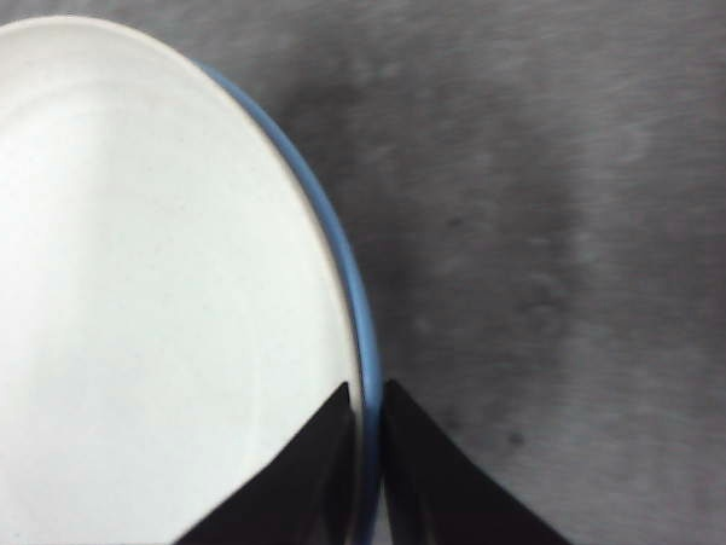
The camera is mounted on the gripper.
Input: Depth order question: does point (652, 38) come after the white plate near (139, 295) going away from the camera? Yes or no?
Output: Yes.
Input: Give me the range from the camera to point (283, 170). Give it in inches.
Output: Somewhere near 4.9 inches.
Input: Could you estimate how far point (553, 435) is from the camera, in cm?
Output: It's roughly 19.1 centimetres from the lens.
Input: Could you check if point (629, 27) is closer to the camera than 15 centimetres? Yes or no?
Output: No.
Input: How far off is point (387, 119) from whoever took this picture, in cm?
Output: Somewhere near 24.8 centimetres.
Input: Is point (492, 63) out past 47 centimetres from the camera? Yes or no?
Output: No.
